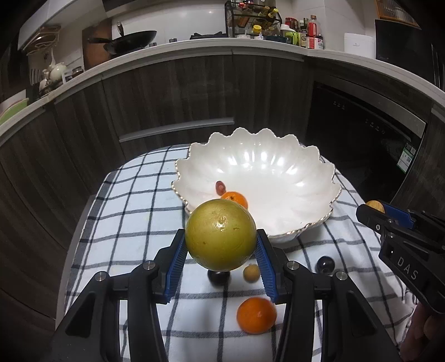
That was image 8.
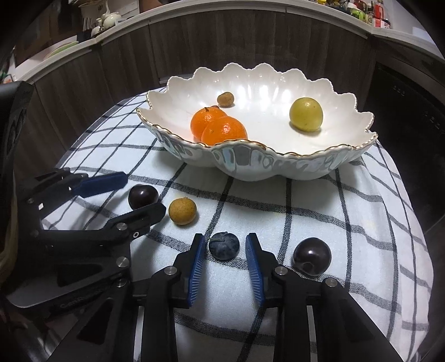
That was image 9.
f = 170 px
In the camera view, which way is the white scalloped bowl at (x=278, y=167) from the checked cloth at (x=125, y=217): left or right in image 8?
right

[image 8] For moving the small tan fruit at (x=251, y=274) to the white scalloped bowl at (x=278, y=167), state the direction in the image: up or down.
up

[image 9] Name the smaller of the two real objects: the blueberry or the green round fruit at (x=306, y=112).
the blueberry

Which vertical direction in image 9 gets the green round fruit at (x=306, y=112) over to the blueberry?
down

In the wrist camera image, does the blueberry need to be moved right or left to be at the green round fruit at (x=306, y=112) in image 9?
right

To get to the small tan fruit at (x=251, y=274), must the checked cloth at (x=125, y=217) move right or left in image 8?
right

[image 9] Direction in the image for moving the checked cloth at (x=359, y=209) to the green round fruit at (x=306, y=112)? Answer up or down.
up

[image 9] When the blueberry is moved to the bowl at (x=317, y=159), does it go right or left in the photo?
right

